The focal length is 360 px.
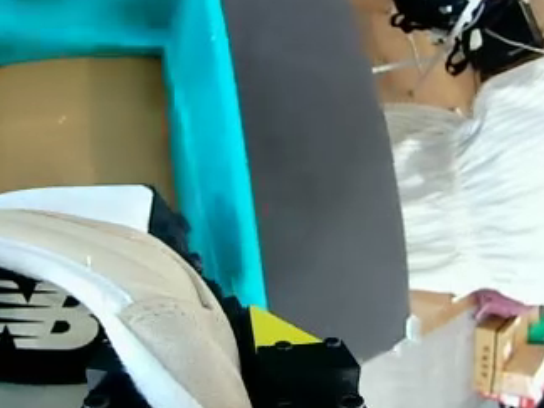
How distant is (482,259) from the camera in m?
0.520

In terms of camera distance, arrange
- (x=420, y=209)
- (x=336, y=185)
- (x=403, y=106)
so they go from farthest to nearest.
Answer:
(x=403, y=106) > (x=420, y=209) > (x=336, y=185)

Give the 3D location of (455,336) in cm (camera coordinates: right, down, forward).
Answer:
(92.8, 66.9, 151.9)

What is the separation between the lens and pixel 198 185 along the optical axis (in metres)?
0.216

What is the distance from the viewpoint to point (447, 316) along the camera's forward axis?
148.7 cm

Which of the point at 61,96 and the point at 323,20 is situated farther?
the point at 323,20

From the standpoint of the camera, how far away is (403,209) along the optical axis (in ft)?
2.103

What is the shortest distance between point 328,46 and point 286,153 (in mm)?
138

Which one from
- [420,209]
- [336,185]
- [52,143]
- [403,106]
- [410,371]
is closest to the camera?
[52,143]

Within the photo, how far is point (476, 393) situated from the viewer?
161.7cm

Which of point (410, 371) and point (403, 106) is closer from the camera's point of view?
point (403, 106)

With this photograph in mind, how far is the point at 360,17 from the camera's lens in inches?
53.26

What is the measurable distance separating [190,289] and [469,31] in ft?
4.075

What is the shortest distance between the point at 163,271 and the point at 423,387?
1.757 metres

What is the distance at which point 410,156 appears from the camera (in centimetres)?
65.6

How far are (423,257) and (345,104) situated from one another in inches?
15.42

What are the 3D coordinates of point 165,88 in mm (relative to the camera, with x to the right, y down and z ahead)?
(-89, -97, 279)

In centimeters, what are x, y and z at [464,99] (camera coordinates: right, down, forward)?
(105.6, -52.6, 166.2)

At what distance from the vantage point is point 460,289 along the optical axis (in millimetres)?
596

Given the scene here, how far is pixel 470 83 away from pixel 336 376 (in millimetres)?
2109

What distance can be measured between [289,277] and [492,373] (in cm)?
186.0

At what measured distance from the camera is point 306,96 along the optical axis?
34.2 centimetres

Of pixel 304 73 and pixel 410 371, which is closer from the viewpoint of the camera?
pixel 304 73
